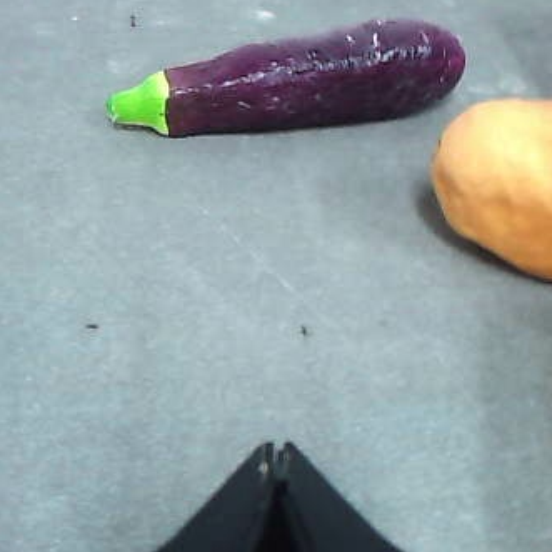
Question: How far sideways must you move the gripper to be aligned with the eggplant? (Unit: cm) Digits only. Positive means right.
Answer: 1.0

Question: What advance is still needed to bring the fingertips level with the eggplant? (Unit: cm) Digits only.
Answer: 24.2

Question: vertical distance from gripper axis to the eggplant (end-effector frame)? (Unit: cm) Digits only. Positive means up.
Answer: 5.2

